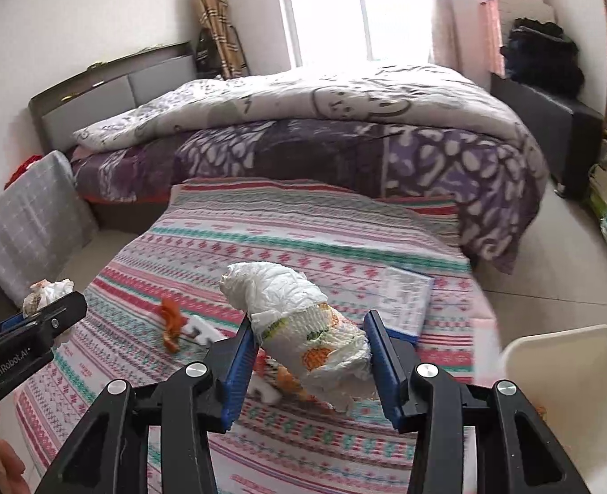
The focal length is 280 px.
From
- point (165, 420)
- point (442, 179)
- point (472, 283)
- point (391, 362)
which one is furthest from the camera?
point (442, 179)

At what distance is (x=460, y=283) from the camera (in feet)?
0.938

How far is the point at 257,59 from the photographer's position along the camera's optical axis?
227.8cm

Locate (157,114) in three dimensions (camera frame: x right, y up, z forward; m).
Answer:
(-0.523, 0.469, 0.806)

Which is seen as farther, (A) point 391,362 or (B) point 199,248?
(B) point 199,248

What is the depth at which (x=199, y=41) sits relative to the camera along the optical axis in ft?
6.089

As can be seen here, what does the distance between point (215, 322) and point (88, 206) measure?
1.277m

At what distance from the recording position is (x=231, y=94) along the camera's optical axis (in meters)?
0.677

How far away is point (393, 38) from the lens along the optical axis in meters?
1.799

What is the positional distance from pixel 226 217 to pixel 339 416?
369 mm

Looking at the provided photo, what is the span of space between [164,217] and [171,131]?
1.308ft

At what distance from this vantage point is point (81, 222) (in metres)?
1.058

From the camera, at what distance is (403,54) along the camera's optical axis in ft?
6.123

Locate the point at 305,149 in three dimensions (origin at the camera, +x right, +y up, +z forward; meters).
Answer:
(0.003, 0.186, 0.503)

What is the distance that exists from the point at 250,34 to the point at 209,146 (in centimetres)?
238.9

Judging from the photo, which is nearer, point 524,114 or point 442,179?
point 442,179

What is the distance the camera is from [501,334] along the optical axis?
46.9 cm

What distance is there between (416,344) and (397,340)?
0.162m

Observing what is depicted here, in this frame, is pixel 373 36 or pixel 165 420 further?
pixel 373 36

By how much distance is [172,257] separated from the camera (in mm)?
413

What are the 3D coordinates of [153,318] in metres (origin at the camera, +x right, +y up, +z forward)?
(-0.203, -0.096, 0.325)

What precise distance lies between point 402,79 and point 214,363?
2.516ft

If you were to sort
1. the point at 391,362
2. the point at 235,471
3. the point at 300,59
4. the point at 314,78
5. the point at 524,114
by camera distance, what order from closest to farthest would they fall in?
the point at 391,362
the point at 235,471
the point at 314,78
the point at 524,114
the point at 300,59
